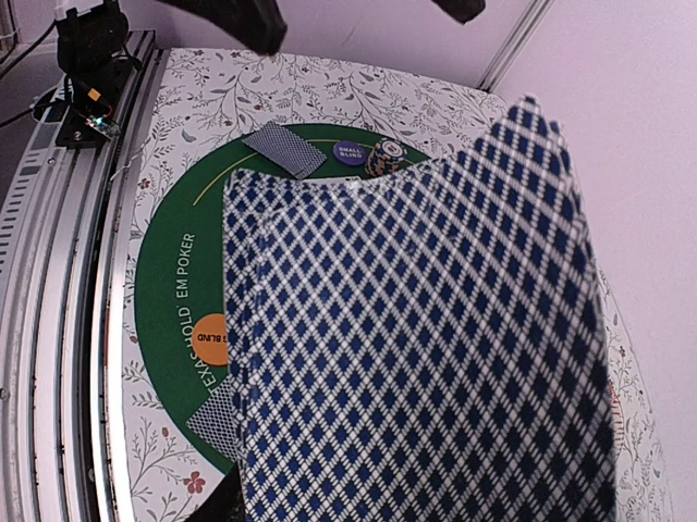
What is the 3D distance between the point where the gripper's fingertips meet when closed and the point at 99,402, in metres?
0.287

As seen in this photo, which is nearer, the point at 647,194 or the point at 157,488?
the point at 157,488

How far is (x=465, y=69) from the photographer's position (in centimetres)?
75.2

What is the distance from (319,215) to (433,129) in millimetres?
573

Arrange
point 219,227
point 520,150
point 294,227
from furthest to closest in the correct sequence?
point 219,227, point 294,227, point 520,150

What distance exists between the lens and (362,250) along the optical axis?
65 millimetres

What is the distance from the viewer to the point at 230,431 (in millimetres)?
274

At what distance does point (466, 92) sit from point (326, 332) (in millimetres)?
776

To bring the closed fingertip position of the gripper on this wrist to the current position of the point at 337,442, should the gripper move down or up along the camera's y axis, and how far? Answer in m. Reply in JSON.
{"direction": "up", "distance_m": 0.023}

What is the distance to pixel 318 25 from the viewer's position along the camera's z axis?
0.605m

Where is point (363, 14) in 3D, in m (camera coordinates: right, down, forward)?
(0.025, -0.464, 0.600)

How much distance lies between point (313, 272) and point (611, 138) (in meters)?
0.674

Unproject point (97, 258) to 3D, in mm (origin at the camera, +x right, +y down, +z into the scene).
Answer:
(-259, 0, 319)

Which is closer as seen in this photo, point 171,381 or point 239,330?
point 239,330

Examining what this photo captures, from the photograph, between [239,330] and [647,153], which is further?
[647,153]

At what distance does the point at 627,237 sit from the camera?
49.8 cm

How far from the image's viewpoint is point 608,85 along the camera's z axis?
496 millimetres

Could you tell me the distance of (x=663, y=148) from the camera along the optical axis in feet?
1.377

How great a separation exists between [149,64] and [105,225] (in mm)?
322

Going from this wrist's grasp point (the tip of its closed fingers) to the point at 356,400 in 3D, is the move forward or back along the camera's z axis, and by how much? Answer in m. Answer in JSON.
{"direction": "back", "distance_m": 0.037}

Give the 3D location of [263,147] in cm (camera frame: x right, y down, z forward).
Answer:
(-10.8, -13.8, 43.8)

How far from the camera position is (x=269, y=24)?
3.70 inches

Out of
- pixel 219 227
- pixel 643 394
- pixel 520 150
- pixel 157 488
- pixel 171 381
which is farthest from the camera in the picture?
pixel 643 394

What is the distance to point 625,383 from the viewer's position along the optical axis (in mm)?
441

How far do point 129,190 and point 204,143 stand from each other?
114mm

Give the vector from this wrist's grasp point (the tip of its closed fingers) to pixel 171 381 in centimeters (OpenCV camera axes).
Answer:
(-15.5, 5.3, 18.8)

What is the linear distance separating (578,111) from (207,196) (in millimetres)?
648
